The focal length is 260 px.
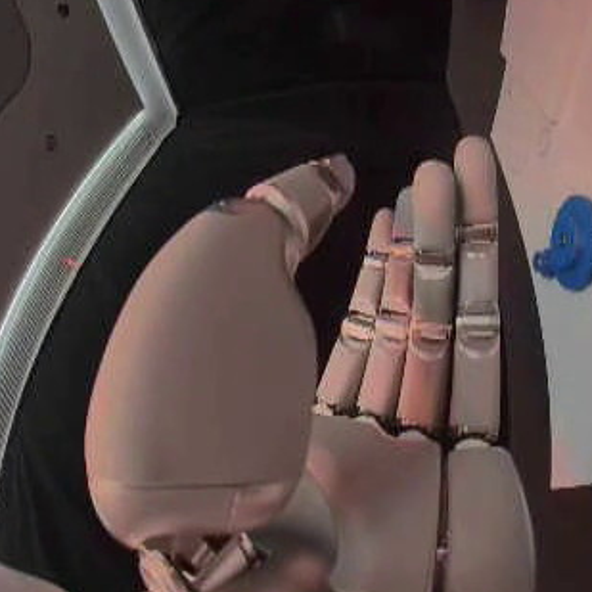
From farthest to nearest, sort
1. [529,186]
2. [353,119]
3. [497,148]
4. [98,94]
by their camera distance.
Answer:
[98,94] → [353,119] → [497,148] → [529,186]

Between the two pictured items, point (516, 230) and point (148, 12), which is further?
point (148, 12)

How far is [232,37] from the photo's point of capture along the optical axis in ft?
3.167

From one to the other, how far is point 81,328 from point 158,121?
46.22 inches

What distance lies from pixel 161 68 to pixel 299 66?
1036 mm

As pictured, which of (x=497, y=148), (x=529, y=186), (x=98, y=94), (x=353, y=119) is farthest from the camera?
(x=98, y=94)

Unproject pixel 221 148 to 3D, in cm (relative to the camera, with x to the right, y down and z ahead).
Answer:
(-36.5, -56.5, 114.9)

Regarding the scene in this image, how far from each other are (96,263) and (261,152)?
1176 mm

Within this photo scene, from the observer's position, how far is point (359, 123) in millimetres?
841

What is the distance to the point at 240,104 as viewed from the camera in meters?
1.235

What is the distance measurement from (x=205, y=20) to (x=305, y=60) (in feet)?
1.811

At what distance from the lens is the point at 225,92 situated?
1.273 meters

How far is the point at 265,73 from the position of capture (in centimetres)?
107.1

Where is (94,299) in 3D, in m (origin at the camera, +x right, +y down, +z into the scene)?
(-1.121, 0.044, 1.212)

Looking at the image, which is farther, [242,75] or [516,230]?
[242,75]

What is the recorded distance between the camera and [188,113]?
1484 millimetres

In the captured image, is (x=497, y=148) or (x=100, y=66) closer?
(x=497, y=148)

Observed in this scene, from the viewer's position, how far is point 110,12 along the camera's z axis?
980 mm

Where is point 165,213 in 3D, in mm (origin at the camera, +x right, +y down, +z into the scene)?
(-635, -309, 1152)

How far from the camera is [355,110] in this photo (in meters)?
0.875

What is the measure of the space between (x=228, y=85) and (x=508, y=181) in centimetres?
141.2

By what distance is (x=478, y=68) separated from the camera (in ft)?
1.045

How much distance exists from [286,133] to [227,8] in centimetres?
57.0
